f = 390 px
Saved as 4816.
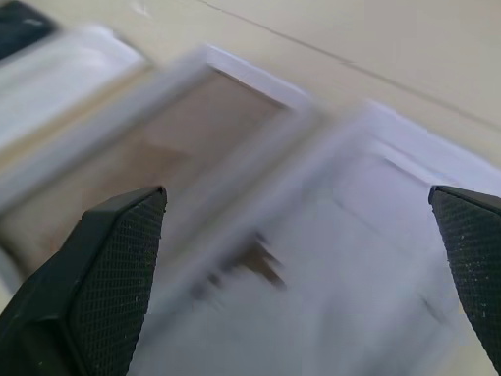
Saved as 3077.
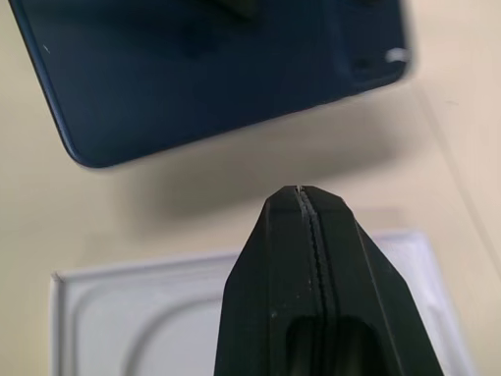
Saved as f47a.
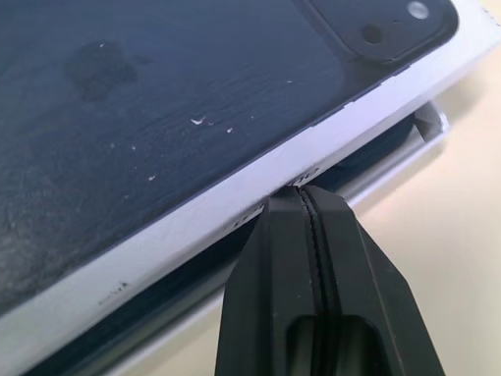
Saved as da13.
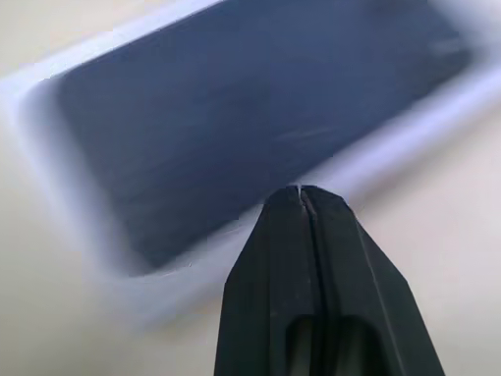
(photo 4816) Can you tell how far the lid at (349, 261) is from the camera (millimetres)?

172

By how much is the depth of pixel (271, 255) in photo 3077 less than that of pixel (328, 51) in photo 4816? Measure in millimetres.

206

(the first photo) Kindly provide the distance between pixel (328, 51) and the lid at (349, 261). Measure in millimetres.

166

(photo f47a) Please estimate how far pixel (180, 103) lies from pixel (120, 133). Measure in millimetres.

16

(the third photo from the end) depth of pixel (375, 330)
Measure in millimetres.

57

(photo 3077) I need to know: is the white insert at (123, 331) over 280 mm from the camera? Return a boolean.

False

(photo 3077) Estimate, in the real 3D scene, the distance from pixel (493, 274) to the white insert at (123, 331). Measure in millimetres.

211

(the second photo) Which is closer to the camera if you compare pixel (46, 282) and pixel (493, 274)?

pixel (46, 282)

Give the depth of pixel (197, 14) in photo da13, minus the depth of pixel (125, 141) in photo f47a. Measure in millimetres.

50

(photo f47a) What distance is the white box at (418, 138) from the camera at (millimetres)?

133

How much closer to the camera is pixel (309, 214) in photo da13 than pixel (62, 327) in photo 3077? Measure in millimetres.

78

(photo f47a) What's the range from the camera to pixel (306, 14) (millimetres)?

106

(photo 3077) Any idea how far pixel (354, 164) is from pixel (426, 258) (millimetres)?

68

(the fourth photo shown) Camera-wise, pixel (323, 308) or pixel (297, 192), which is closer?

pixel (323, 308)

